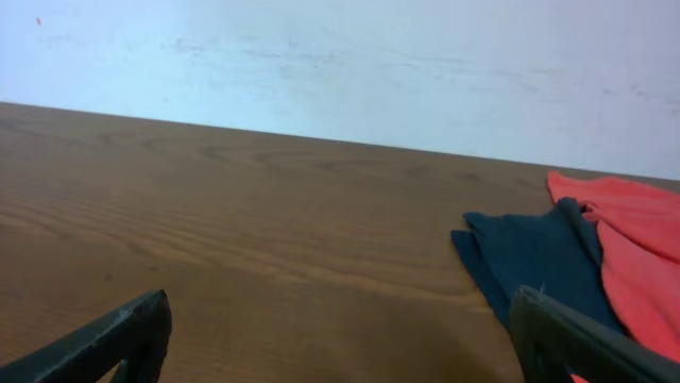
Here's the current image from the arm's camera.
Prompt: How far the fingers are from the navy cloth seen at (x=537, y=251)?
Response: 32.8 centimeters

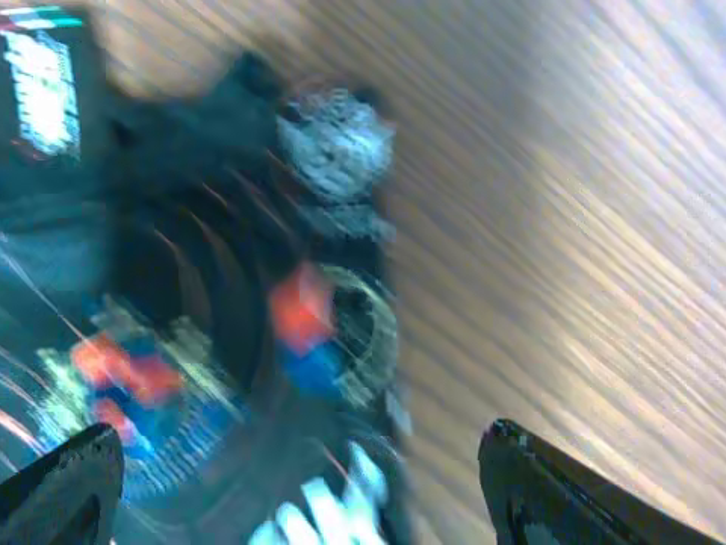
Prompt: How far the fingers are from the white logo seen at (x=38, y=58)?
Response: 12.4 centimeters

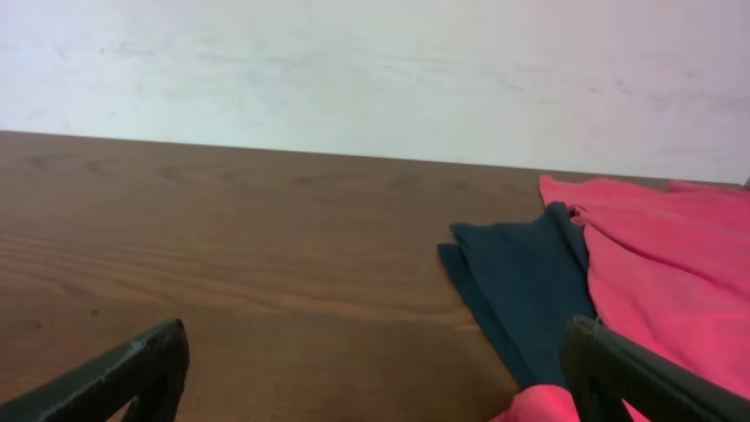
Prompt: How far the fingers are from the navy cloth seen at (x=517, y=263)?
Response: 30.4 centimeters

